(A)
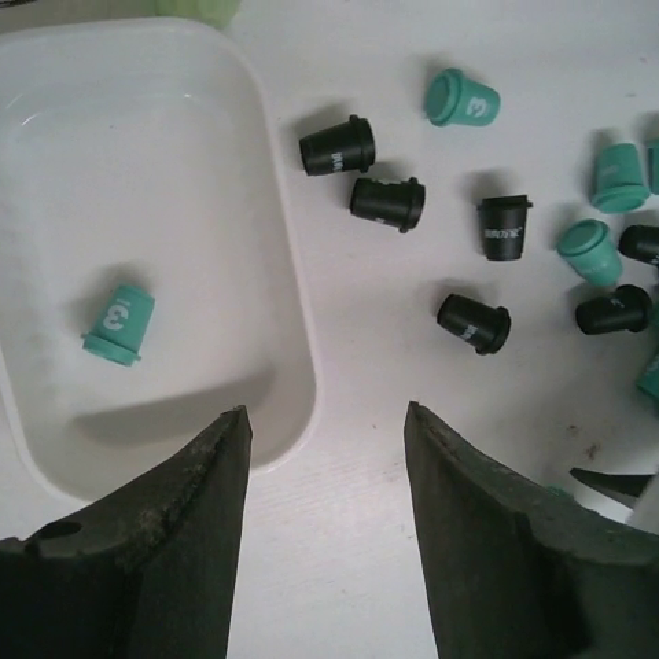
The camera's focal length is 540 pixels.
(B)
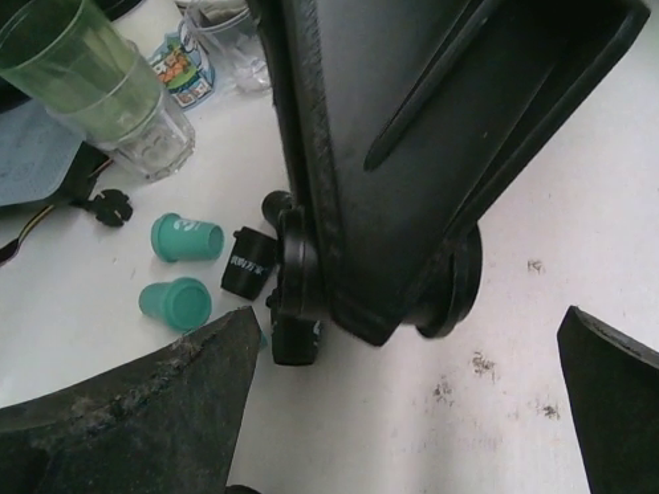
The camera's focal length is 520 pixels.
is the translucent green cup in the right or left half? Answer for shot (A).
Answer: right
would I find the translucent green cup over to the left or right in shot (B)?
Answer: left
